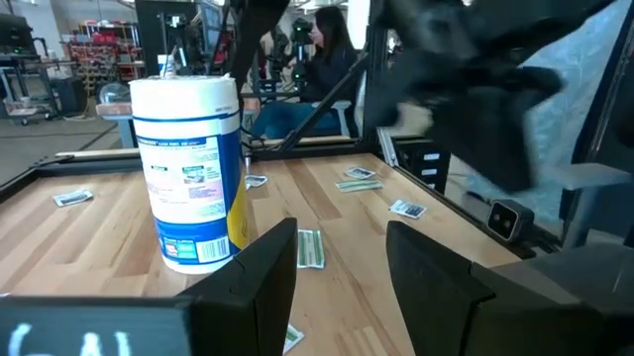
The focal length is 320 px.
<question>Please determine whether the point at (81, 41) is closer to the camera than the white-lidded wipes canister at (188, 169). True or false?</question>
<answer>false</answer>
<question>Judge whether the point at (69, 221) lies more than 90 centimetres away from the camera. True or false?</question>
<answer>false</answer>
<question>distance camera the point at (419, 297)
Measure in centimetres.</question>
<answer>~8.2 centimetres</answer>
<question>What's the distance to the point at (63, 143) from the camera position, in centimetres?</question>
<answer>~325.2 centimetres</answer>
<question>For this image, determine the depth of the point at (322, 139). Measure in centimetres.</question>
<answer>~89.1 centimetres</answer>
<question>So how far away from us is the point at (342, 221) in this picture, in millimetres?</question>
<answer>~514 millimetres</answer>
